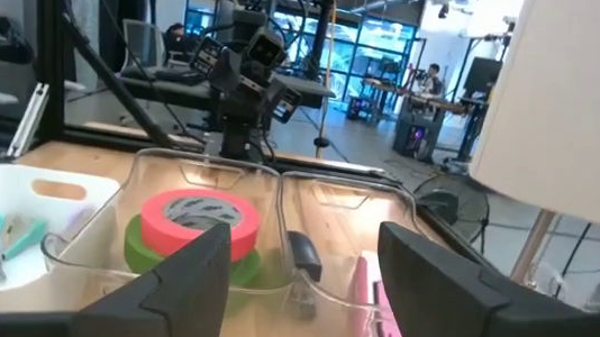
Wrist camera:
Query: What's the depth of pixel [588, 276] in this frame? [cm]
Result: 260.4 centimetres
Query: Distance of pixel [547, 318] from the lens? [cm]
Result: 5.2 centimetres
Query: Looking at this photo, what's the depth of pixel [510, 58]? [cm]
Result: 32.5 centimetres
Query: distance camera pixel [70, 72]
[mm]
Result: 686 millimetres
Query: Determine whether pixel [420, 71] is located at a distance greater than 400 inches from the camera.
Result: no
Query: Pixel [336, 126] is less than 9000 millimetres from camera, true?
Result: yes
